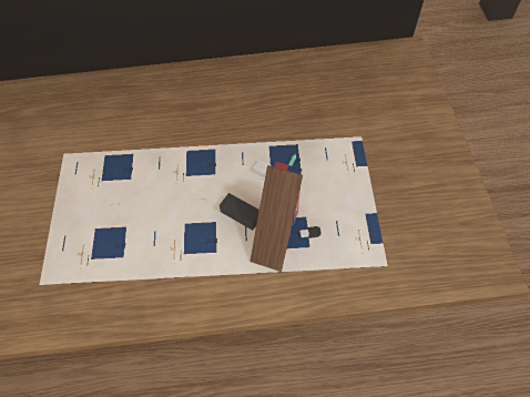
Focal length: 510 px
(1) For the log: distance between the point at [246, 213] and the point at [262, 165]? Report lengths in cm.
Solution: 12.5 centimeters
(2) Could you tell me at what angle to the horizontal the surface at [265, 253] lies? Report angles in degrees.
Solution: 59 degrees
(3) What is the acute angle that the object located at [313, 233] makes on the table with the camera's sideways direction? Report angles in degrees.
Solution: 9 degrees
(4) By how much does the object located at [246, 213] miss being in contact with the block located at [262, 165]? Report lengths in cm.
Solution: 8.2 centimeters
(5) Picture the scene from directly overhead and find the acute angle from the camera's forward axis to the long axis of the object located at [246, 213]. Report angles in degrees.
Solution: 57 degrees
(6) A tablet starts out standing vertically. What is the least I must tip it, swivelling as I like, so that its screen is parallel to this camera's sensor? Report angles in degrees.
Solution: 59 degrees
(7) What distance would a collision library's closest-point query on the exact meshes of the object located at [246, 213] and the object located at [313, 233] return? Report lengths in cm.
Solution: 8.1 centimeters
